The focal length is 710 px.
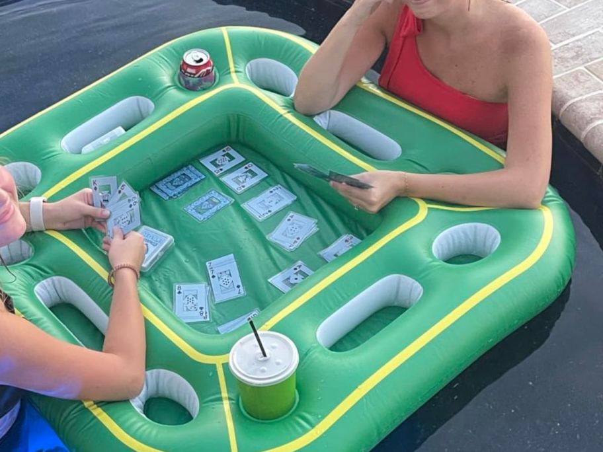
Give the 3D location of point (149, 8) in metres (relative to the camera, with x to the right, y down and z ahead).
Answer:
(-0.90, -1.29, 4.21)

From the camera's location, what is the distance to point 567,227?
248 centimetres

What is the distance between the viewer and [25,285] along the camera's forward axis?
2344mm

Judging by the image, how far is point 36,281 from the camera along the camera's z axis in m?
2.38

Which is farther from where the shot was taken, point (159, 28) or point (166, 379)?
point (159, 28)

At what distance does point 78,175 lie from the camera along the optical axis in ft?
8.75

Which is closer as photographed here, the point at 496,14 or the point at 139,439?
the point at 139,439

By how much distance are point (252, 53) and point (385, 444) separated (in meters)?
1.79

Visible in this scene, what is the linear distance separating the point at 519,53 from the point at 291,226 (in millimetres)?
1006

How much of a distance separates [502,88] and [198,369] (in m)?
1.41

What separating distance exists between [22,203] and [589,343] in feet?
6.70

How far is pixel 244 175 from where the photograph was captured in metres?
2.89

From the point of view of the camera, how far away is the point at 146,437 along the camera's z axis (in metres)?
1.95

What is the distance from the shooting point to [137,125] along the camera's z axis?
2.85 m

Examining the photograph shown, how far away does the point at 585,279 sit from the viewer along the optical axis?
2.69 m

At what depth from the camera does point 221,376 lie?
6.77ft

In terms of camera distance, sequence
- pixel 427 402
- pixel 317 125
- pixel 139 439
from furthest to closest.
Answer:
1. pixel 317 125
2. pixel 427 402
3. pixel 139 439

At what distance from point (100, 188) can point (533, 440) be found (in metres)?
1.66

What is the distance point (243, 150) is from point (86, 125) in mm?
650

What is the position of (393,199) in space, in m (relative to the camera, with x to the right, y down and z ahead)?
(0.33, -0.09, 2.54)

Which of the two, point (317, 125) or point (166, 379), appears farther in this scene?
point (317, 125)

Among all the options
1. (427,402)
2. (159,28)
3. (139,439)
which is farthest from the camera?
(159,28)

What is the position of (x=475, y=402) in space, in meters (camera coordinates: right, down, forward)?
(0.57, 0.57, 2.31)
